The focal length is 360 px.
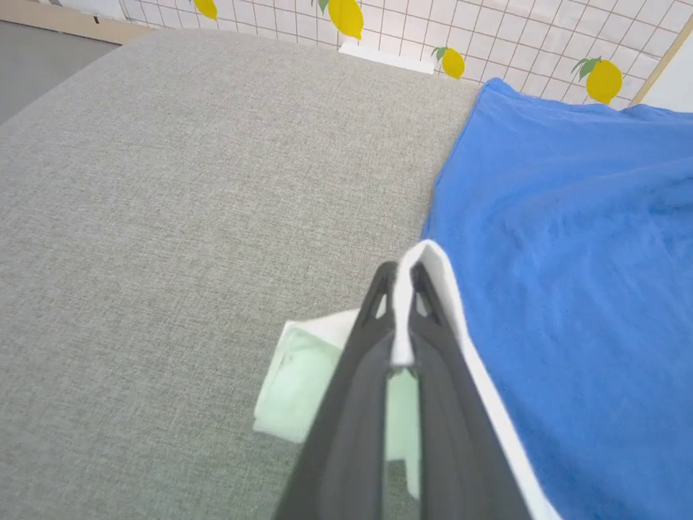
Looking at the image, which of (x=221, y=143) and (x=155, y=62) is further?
(x=155, y=62)

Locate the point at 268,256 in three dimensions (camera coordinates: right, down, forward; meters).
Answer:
(-0.041, -0.002, 0.194)

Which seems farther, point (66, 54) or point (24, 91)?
point (66, 54)

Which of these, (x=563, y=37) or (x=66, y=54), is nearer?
(x=563, y=37)

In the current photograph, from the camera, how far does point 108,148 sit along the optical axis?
9.56 inches

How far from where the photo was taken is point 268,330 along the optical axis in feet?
0.56

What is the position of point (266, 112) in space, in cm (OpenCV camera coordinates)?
(-6.0, -11.2, 26.9)

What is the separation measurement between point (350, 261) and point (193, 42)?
11.88 inches

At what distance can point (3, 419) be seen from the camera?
0.497 feet

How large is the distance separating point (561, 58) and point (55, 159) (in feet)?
2.91

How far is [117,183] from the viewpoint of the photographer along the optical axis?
0.731 ft

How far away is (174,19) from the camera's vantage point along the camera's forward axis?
890 millimetres

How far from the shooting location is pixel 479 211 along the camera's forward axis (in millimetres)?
215

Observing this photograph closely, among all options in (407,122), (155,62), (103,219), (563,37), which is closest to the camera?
(103,219)

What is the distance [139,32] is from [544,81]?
3.397ft

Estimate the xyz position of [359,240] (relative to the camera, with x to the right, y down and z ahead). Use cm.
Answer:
(0.8, -1.1, 20.1)

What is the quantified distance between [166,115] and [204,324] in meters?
0.18

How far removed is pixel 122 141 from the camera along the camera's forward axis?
246mm

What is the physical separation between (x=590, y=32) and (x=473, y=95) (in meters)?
0.59

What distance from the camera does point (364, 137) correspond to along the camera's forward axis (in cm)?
25.6

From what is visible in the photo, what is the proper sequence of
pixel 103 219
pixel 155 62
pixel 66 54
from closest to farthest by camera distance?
1. pixel 103 219
2. pixel 155 62
3. pixel 66 54

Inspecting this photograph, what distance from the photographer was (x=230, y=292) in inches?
7.18

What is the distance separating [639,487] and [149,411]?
0.680 feet
